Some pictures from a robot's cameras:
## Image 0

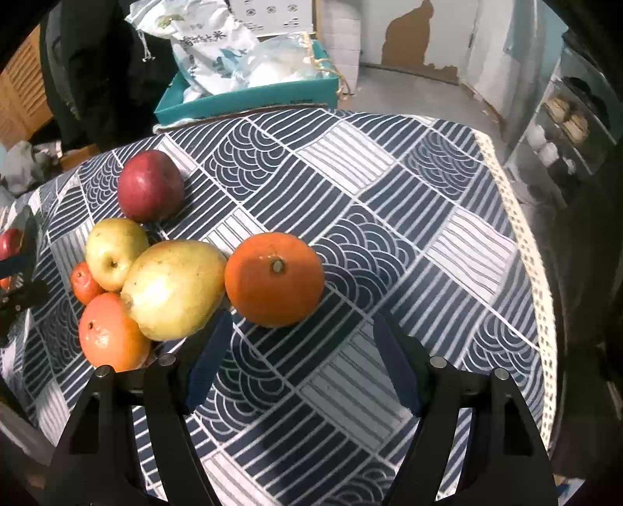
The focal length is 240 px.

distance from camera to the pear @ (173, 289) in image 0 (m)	0.12
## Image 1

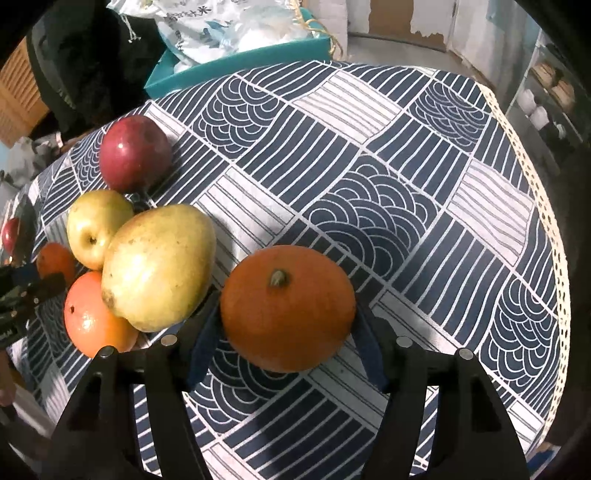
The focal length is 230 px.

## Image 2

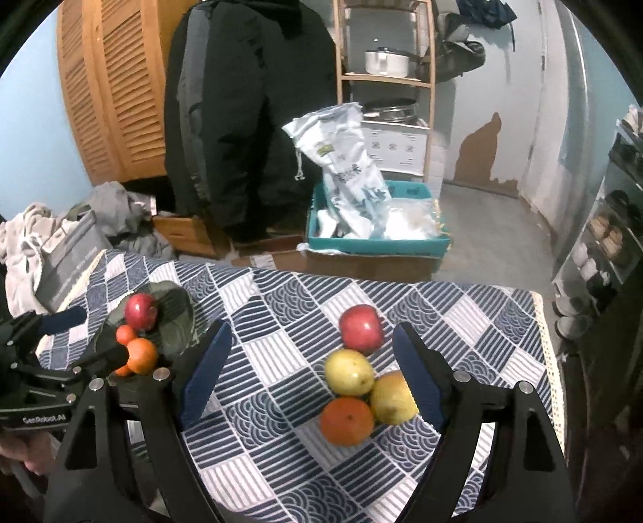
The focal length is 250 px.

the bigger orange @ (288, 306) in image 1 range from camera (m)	0.08
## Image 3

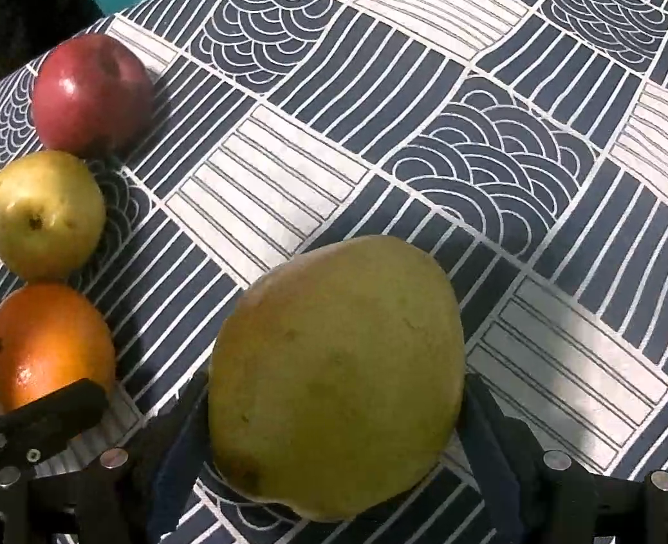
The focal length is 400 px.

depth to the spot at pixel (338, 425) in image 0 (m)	0.13
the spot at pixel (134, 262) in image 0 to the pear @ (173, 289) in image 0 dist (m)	0.05
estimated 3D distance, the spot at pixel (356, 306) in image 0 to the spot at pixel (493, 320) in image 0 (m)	0.11
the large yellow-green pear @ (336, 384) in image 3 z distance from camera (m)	0.08
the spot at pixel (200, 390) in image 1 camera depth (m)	0.12
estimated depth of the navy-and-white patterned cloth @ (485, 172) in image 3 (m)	0.15
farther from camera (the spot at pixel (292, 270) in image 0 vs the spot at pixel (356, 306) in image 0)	spot at pixel (356, 306) in image 0
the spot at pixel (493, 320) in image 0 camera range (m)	0.14
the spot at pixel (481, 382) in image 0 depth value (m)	0.06
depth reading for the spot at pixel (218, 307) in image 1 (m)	0.10
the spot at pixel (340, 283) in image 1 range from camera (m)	0.10
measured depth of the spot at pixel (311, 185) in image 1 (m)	0.16
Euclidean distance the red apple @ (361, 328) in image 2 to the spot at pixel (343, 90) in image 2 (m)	0.69
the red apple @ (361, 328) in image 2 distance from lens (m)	0.32
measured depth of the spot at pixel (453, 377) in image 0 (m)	0.06
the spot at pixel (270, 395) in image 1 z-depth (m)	0.11
